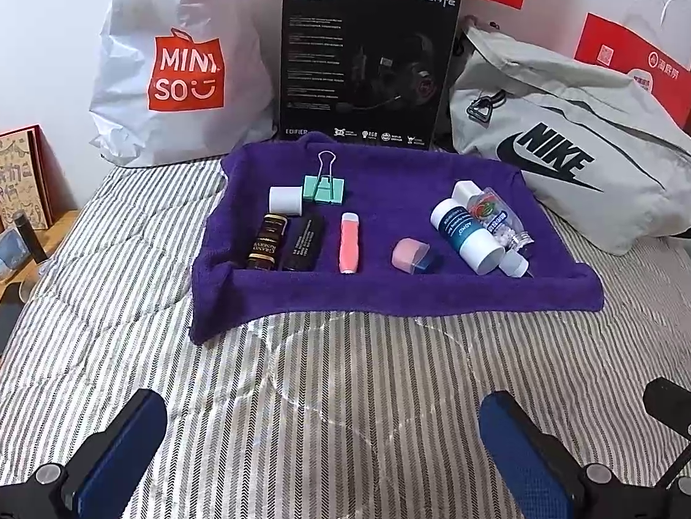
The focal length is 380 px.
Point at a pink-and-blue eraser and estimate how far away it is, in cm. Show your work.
Position in the image: (411, 253)
Opposite edges: (393, 250), (431, 264)
Size in pixels = √((431 - 393)² + (264 - 250)²) = 40 px
Physical size ≈ 3.5 cm
Depth = focal length × physical size / size in pixels = 380 × 3.5 / 40 = 33.2 cm
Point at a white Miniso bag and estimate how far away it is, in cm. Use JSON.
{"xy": [182, 44], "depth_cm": 30.8}
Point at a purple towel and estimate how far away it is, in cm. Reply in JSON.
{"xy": [390, 289], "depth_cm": 27.8}
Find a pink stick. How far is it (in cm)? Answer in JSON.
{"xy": [349, 242], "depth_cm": 32.9}
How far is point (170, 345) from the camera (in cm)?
26.8
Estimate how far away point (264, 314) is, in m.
0.29
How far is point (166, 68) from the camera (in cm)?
32.9
